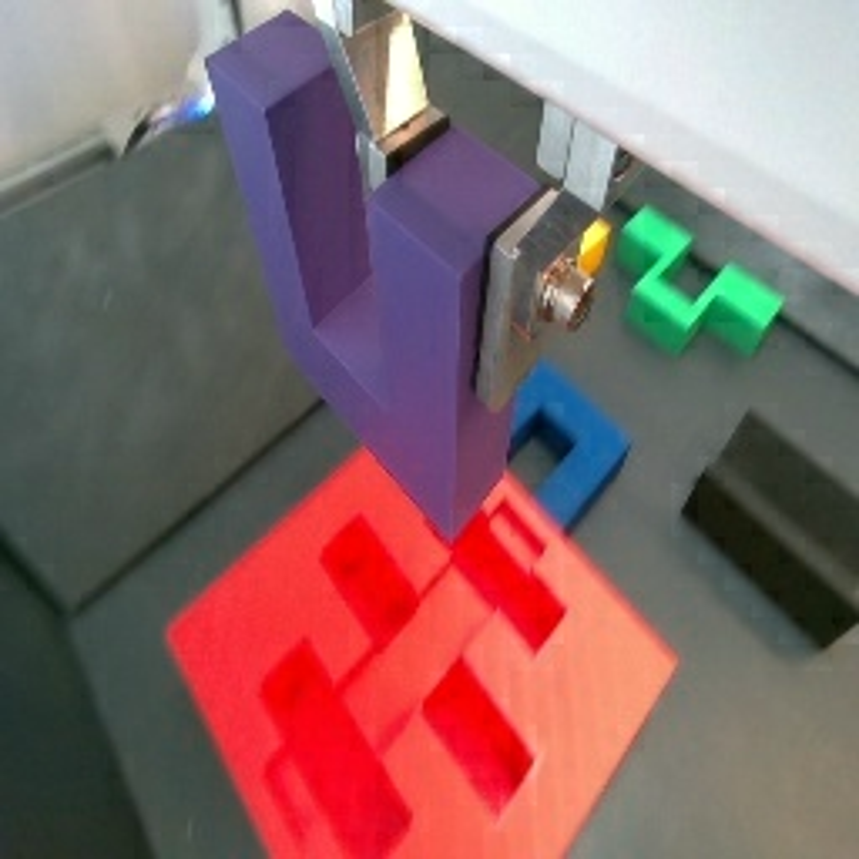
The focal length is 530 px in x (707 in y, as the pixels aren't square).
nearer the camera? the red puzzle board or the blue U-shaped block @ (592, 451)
The red puzzle board is in front.
